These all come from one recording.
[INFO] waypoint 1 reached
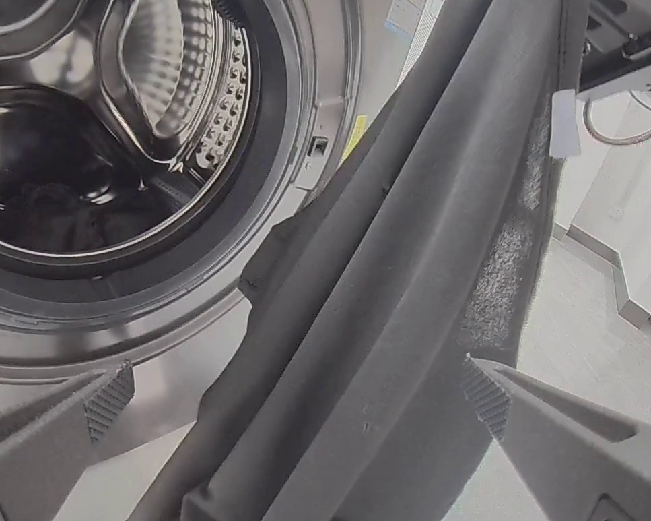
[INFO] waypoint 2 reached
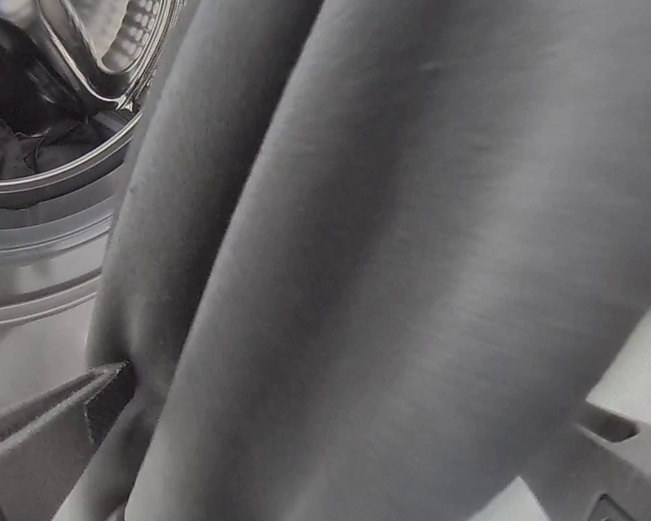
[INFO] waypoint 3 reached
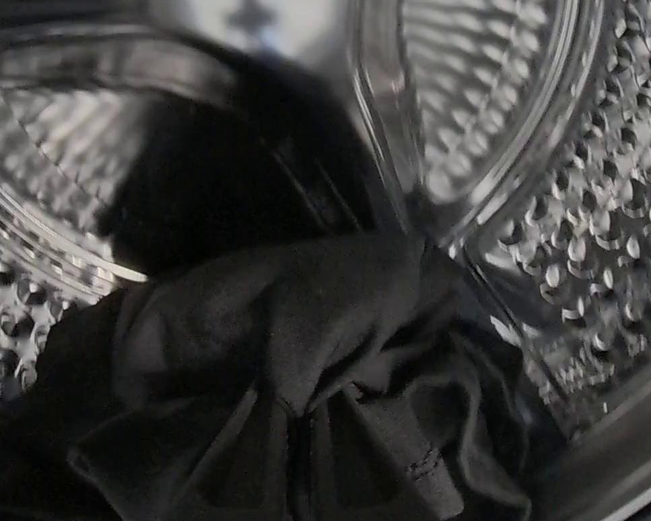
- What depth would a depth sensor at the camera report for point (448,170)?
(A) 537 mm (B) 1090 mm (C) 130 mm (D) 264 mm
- D
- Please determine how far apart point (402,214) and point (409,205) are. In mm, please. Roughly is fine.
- 10 mm
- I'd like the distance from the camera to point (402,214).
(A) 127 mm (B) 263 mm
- B
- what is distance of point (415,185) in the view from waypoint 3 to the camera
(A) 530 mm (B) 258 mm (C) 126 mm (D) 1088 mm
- B
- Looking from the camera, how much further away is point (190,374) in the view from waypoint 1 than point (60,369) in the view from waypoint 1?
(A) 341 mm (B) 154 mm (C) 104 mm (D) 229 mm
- B
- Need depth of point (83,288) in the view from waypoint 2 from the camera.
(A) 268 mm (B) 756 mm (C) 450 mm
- A
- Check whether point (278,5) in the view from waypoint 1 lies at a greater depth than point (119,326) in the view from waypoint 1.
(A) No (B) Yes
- A
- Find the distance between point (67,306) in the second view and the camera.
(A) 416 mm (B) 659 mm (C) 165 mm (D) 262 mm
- D
